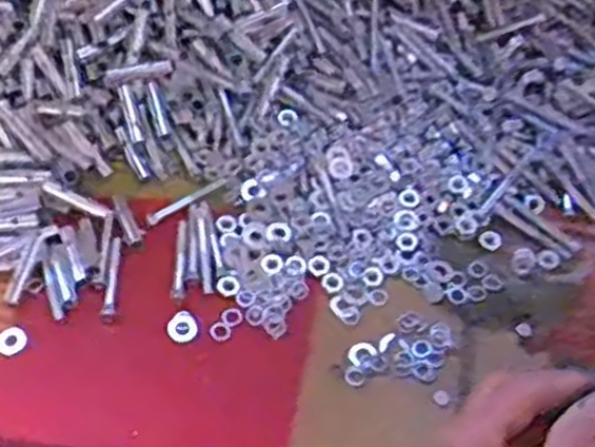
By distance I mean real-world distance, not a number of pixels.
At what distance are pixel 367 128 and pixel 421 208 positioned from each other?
0.066 meters

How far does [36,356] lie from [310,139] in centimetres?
22.1

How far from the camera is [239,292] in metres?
0.495

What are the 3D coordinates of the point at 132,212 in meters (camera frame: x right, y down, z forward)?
(-0.106, -0.007, 0.523)

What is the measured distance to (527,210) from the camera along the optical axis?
526 mm

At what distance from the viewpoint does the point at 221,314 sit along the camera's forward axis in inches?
19.20

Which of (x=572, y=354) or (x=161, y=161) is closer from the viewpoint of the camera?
(x=572, y=354)

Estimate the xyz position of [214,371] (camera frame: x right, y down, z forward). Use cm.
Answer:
(-4.8, 8.5, 46.7)

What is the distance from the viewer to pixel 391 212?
528 millimetres

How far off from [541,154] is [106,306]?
29.3 centimetres

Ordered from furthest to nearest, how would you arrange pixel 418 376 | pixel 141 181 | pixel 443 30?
pixel 443 30 > pixel 141 181 > pixel 418 376

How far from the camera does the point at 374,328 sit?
491mm

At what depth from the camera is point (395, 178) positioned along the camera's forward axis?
535 millimetres

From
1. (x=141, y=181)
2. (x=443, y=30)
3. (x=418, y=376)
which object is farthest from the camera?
(x=443, y=30)

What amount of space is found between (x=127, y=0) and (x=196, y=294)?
0.690ft

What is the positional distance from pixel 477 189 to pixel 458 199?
14mm

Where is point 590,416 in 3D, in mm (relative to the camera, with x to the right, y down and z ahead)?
(132, 87, 369)

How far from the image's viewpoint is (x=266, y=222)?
51.9 centimetres

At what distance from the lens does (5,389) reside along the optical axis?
1.508 feet

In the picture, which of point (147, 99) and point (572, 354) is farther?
point (147, 99)

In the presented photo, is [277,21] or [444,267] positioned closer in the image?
[444,267]

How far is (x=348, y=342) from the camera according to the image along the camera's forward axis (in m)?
0.485

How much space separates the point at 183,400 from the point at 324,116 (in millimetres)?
212
